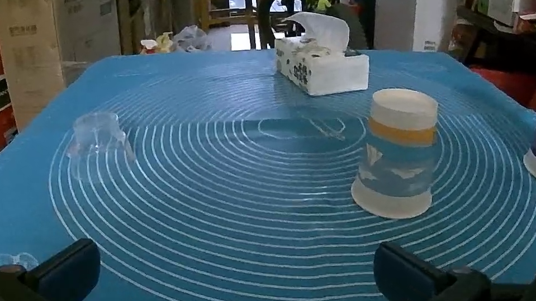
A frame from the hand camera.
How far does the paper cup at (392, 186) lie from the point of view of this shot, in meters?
0.275
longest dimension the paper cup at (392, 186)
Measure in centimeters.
9.2
